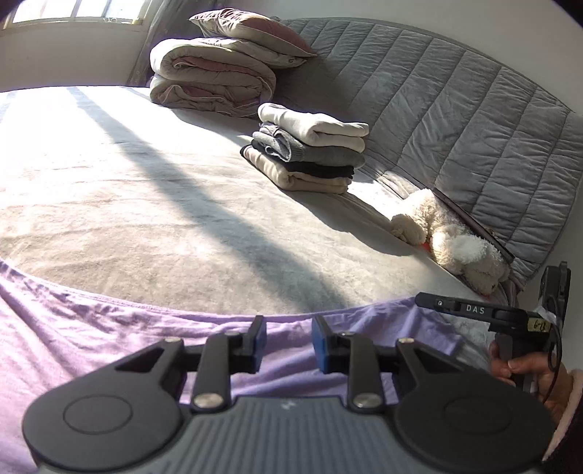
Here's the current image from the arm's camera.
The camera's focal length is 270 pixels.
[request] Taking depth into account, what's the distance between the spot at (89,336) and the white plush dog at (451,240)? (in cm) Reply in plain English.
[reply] Straight-line distance, the spot at (89,336) to the white plush dog at (451,240): 58.9 cm.
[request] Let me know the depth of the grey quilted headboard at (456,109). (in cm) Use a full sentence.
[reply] As far as I can tell, the grey quilted headboard at (456,109) is 63.4 cm from the camera.
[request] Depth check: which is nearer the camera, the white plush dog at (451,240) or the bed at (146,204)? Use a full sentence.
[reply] Measured from the camera, the closer of the white plush dog at (451,240) and the bed at (146,204) is the bed.
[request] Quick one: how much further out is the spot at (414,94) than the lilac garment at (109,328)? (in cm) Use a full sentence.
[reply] The depth gap between the lilac garment at (109,328) and the farther spot at (414,94) is 56.7 cm.
